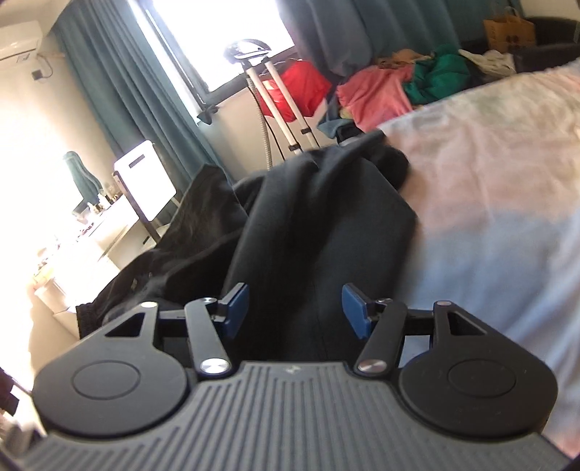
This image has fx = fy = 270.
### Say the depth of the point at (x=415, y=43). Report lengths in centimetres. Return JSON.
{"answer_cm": 115.5}

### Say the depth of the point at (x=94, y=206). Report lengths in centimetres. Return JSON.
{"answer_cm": 144.4}

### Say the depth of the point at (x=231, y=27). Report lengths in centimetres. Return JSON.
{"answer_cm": 134.1}

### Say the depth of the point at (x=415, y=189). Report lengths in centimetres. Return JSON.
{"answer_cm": 37.2}

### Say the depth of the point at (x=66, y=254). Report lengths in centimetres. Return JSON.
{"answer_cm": 91.1}

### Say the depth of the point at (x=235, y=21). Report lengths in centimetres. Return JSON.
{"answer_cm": 131.0}

